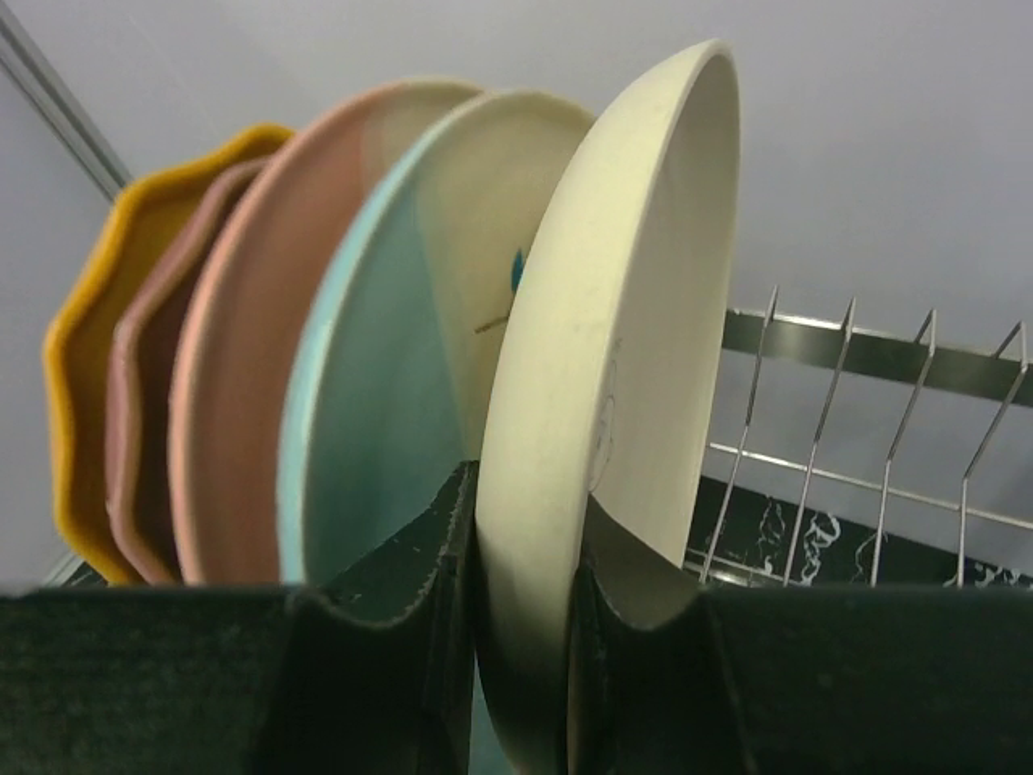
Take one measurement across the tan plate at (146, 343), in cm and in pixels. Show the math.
True size ≈ 9.7 cm
Opposite edges: (126, 558), (198, 205)
Size in the image = √((198 − 126)² + (558 − 205)²) = 360 px
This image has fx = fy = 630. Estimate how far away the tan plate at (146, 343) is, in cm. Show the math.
Depth = focal length × true size ÷ size in the image = 630 × 9.7 ÷ 360 = 17.0 cm
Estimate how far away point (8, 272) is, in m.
0.647
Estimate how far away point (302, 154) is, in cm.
14.4
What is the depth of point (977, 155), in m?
0.308
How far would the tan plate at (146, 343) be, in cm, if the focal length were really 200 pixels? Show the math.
Depth = focal length × true size ÷ size in the image = 200 × 9.7 ÷ 360 = 5.4 cm
